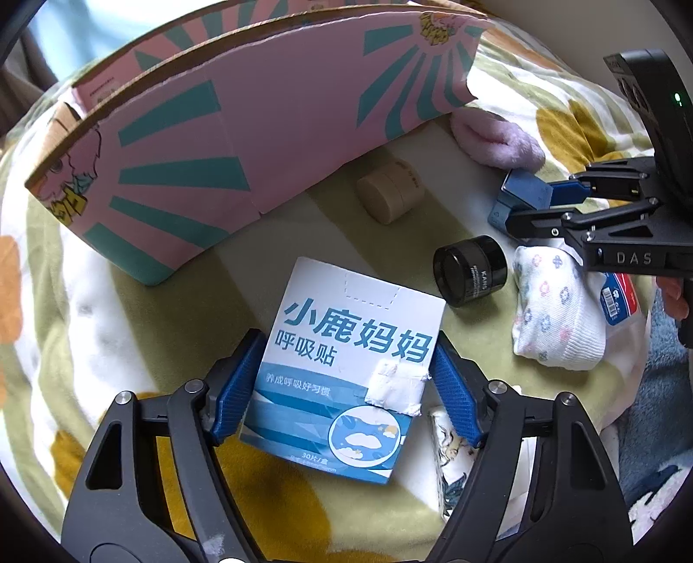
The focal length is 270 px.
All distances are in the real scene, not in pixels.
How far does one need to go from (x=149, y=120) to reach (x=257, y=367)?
4.09 inches

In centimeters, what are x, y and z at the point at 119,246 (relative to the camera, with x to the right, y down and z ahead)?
(-10.7, -0.9, 9.2)

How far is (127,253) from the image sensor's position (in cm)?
9.8

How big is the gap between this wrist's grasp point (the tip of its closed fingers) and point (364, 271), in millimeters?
38

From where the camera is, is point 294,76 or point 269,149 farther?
point 269,149

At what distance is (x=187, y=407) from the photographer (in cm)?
6.3

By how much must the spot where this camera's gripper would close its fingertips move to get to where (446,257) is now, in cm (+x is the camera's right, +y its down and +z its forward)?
(5.4, -3.9, 0.8)

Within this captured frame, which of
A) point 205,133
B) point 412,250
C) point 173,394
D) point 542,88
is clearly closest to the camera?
point 173,394

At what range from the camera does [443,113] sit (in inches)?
7.64

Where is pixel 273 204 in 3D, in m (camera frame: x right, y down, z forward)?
(-0.044, -0.035, 0.150)

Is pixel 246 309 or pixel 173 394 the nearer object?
pixel 173 394

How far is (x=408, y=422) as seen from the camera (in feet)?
0.293

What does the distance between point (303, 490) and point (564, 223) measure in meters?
0.176

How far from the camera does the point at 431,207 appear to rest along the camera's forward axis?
0.564 ft

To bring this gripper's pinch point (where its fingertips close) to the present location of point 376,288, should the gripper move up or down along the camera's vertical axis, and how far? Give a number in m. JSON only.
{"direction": "up", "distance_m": 0.025}

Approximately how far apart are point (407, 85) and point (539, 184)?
0.371ft

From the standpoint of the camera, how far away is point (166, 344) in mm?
117

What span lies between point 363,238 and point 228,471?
0.151 metres

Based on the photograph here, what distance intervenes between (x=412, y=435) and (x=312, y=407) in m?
0.058

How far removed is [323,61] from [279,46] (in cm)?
2.6

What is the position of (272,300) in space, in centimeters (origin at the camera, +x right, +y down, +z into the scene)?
(-3.9, 1.9, 13.6)

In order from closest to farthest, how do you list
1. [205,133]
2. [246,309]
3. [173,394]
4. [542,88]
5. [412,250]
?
[173,394] → [205,133] → [246,309] → [412,250] → [542,88]

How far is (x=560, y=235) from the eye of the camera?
9.5 cm

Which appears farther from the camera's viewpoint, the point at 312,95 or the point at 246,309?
the point at 246,309

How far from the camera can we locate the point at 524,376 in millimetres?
118

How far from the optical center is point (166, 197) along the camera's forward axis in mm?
96

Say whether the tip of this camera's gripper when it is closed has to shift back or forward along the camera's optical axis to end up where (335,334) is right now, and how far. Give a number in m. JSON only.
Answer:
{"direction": "back", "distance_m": 0.030}
